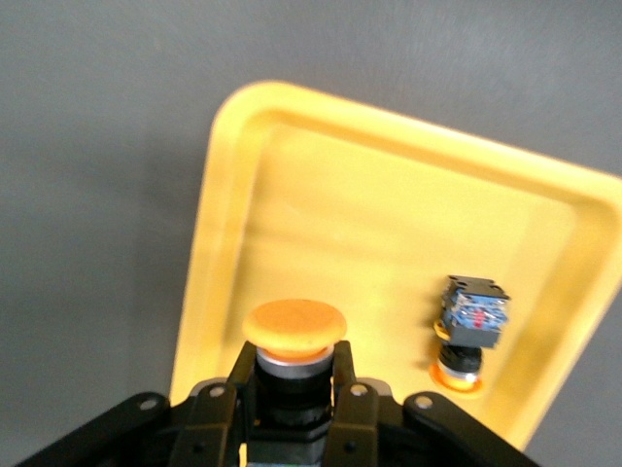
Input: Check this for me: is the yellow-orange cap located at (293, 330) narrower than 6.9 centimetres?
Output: Yes.
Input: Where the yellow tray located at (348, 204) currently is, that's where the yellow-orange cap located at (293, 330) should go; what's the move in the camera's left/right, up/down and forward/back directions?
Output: 3.1 centimetres right, 5.5 centimetres up, 11.7 centimetres forward.
